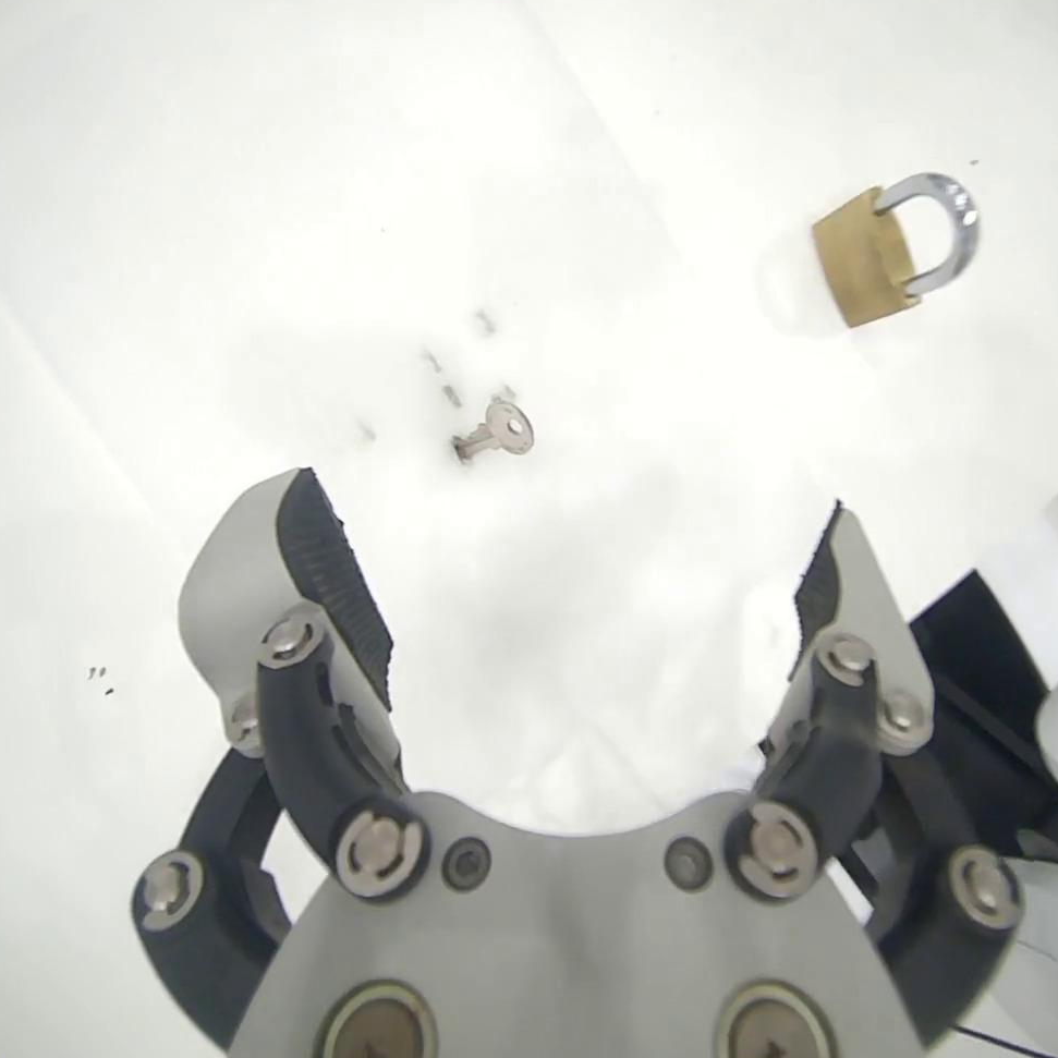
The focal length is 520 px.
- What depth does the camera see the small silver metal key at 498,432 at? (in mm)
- Approximately 190 mm
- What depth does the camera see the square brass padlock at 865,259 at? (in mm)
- Approximately 189 mm
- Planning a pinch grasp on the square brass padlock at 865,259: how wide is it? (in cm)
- Approximately 5.8 cm
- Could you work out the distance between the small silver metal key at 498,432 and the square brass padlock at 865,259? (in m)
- Approximately 0.150 m
